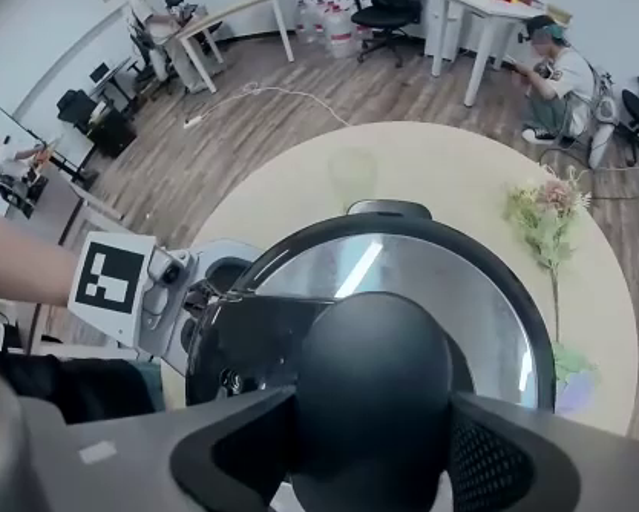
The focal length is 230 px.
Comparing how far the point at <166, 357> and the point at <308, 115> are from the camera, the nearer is the point at <166, 357>.
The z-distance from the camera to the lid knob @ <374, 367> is 8.0 centimeters.
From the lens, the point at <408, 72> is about 178.5 centimeters away.
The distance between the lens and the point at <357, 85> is 183.7 centimeters.
